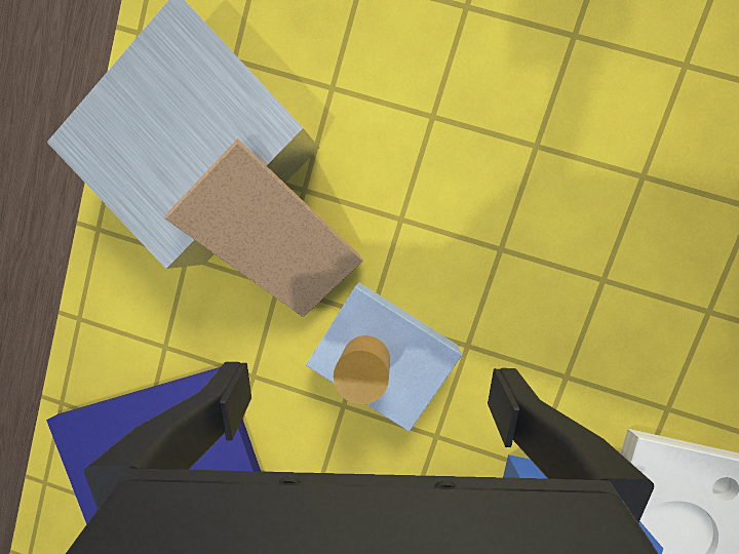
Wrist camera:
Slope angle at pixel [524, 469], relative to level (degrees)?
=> 90
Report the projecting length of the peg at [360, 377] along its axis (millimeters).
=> 25
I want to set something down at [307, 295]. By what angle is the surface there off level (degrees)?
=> 31
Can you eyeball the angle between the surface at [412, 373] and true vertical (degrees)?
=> 90
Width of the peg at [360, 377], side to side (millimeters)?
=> 23
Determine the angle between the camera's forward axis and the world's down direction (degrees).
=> 7
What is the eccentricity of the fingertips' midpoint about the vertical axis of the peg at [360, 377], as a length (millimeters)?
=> 8
